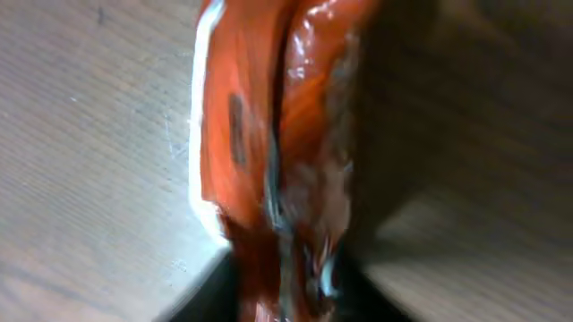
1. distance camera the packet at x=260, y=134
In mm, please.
Roughly 68 millimetres from the viewpoint.
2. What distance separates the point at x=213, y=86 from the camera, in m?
Close to 0.071 metres.
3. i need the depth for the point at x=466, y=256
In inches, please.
3.2 inches.
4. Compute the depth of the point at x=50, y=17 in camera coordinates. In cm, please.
Close to 8.2 centimetres.
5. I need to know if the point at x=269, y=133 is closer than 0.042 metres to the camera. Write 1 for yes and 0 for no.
0
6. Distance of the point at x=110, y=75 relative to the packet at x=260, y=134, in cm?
Roughly 5.3 centimetres in a straight line.
